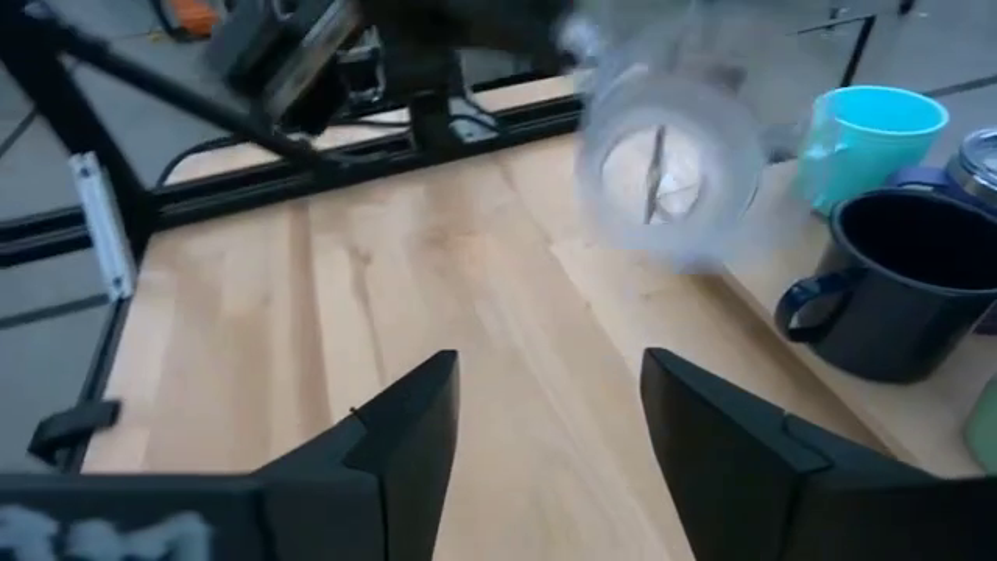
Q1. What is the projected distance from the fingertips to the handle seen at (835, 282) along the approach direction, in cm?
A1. 18.4 cm

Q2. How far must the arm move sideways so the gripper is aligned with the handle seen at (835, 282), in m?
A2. right: 0.190 m

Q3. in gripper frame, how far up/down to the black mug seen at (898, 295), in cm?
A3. down: 4.9 cm

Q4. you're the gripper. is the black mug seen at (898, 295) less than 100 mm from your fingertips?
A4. no

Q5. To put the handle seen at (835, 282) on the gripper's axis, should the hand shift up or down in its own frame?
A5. down

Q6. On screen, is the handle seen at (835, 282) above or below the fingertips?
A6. above

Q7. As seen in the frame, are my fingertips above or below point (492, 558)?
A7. above

